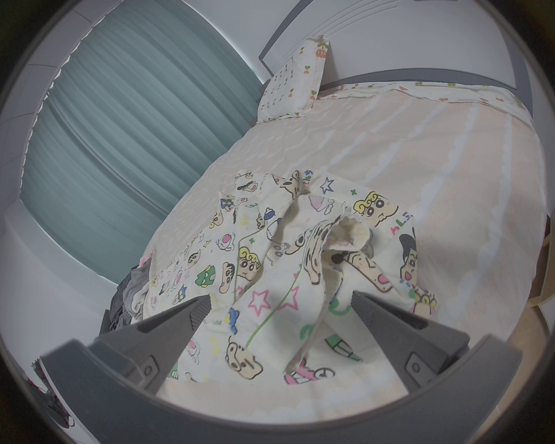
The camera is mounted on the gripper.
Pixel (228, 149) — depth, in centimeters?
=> Somewhere near 141.2 cm.
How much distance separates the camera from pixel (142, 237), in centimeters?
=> Depth: 143.9 cm.
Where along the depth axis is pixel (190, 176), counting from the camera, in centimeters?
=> Around 139.1 cm.
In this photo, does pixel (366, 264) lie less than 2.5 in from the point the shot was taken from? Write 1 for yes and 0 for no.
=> 0
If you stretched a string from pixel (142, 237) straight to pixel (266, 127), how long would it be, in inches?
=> Looks like 73.6 in.
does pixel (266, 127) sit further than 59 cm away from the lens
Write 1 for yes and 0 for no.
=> 1
